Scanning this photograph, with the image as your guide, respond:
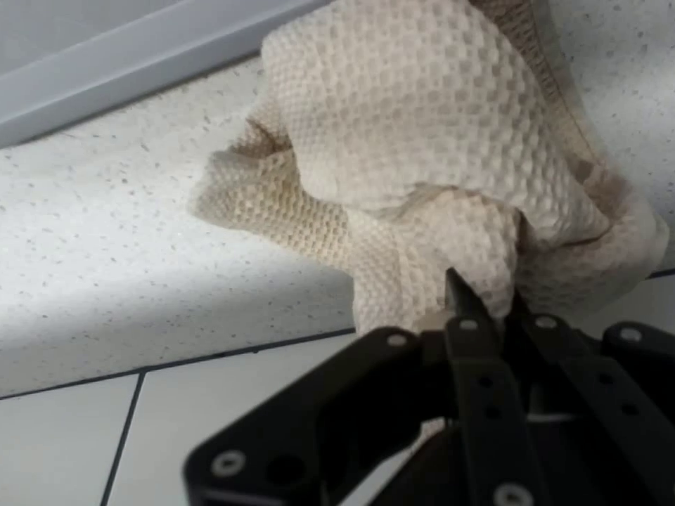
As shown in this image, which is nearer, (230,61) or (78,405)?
(230,61)

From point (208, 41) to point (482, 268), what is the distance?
5.09 inches

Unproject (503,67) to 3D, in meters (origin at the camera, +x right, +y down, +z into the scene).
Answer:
(0.044, -0.049, 0.132)

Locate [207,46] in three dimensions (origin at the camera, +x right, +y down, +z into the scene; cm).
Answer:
(-4.7, -7.6, 19.2)

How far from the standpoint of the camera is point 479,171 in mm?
136

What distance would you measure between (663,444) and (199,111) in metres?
0.212

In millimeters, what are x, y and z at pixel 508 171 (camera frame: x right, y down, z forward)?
(46, -22, 135)

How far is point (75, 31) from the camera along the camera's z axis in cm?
20.3

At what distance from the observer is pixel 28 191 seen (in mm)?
262

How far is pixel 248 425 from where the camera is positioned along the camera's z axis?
93 mm

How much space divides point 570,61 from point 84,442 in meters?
0.360

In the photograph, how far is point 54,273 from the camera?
304mm

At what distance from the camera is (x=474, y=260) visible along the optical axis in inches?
5.62

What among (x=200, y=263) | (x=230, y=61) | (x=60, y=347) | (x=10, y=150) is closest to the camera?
(x=230, y=61)

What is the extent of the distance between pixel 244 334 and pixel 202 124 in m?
0.156

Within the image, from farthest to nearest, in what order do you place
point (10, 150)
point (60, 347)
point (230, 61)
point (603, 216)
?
point (60, 347)
point (10, 150)
point (230, 61)
point (603, 216)

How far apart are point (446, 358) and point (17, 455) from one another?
35.5 cm

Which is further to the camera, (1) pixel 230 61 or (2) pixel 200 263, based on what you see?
(2) pixel 200 263

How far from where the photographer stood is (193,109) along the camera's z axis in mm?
230

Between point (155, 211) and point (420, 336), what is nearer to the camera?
point (420, 336)

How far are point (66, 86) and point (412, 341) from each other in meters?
0.173

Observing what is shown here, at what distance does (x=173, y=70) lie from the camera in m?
0.199

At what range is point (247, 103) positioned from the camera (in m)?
0.228
